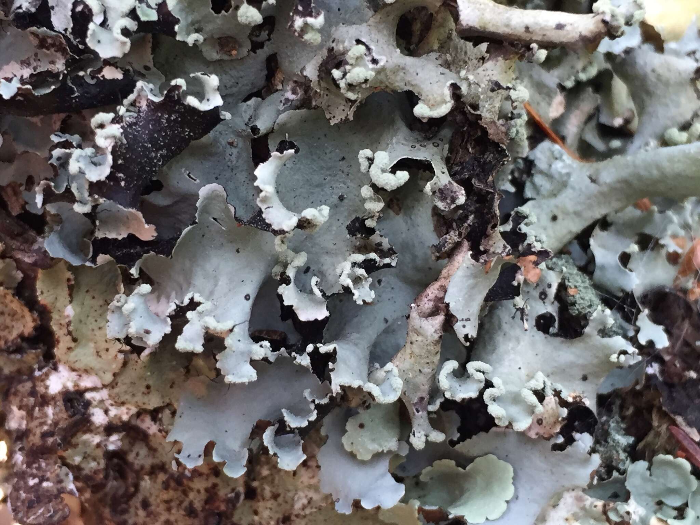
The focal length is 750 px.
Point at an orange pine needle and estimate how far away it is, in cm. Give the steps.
Pixel: (549, 132)
Endpoints: (523, 102), (579, 162)
Apparent size = √((579 − 523)² + (162 − 102)²) = 82 px
Physical size ≈ 1.3 cm
Distance = focal length × physical size / apparent size = 750 × 1.3 / 82 = 11.9 cm
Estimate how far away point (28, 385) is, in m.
0.115
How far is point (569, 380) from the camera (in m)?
0.110
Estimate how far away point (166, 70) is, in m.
0.102
